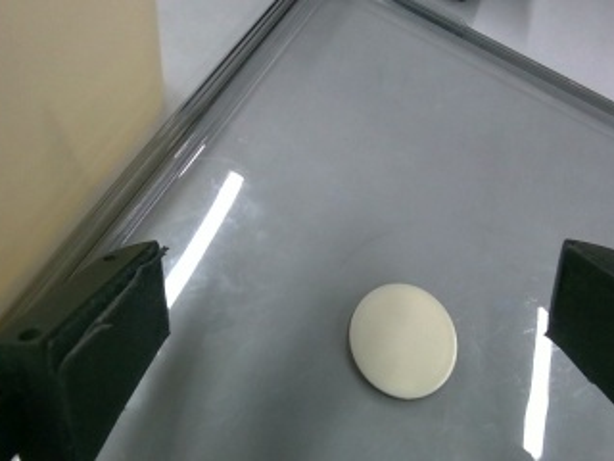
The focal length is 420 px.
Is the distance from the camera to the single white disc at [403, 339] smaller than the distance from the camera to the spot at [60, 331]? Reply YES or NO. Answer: NO
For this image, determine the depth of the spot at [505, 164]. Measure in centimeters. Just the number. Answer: 17.0
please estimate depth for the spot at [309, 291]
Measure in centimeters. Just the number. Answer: 13.4
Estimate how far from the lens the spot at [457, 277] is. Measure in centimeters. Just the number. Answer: 14.6
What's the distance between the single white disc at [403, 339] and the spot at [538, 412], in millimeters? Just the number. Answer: 51
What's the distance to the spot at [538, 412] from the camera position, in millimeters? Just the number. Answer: 132
